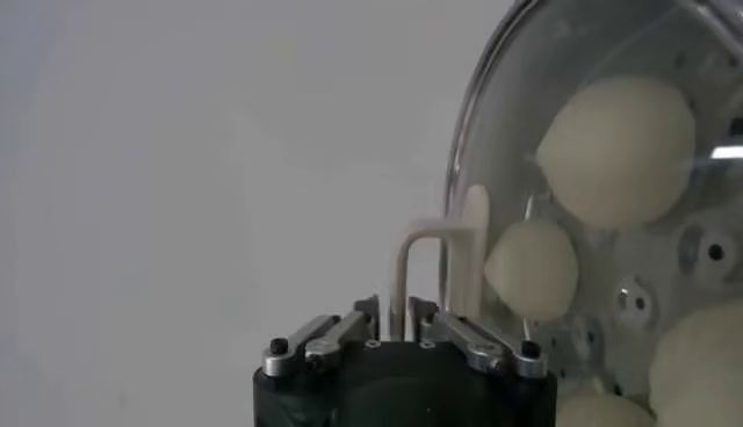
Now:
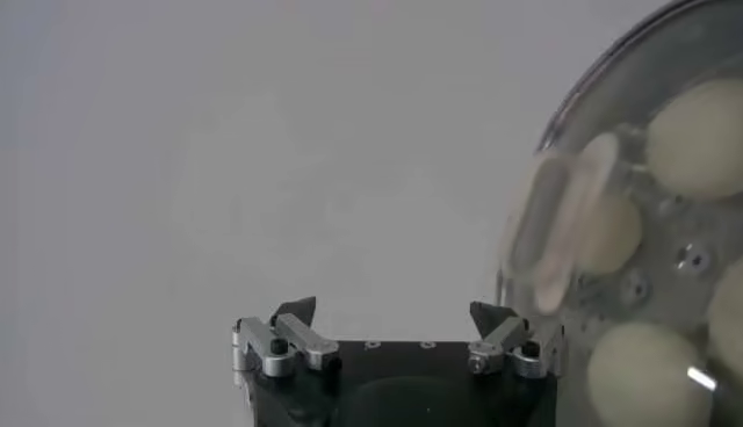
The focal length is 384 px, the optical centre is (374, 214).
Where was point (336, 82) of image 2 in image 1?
[234, 178]
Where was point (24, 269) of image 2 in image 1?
out of view
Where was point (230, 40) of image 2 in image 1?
[114, 167]
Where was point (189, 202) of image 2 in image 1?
[124, 342]
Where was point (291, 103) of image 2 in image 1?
[196, 212]
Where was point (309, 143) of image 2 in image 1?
[227, 246]
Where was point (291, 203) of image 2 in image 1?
[230, 312]
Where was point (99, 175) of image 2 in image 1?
[20, 344]
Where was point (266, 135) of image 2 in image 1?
[180, 251]
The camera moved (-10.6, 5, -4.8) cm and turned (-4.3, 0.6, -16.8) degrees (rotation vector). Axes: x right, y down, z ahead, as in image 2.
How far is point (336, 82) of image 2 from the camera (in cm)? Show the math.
Same point in image 1: (234, 178)
Lens distortion: small
Corrected for the turn = (234, 178) rotated by (4.3, -0.6, 16.8) degrees = (248, 108)
Disparity in x = 248 − 336 = -88 px
Pixels from centre = 248 − 374 = -126 px
Depth = (focal length × move right − pixels from centre × move ahead) / disparity = (384 × (-10.6) − (-126) × (-4.8)) / (-88) = (-4070.4 − 604.8) / (-88) = -4675.2 / (-88) = 53.1 cm
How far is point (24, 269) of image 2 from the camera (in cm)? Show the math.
Same point in image 1: out of view, so can't triangulate
Estimated depth ≈ 60.2 cm
